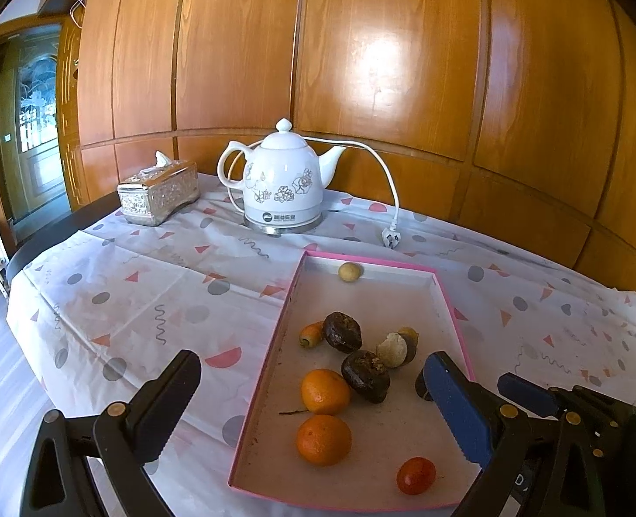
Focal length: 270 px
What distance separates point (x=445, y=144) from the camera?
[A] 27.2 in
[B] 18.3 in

B

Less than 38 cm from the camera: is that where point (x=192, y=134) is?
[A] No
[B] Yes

A

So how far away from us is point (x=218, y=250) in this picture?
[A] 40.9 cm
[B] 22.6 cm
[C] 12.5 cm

A

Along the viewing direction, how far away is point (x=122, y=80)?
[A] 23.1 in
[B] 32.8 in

A

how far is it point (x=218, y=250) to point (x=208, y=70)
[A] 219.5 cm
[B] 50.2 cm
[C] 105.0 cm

B

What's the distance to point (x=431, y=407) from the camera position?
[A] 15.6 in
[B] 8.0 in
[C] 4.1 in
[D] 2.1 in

B

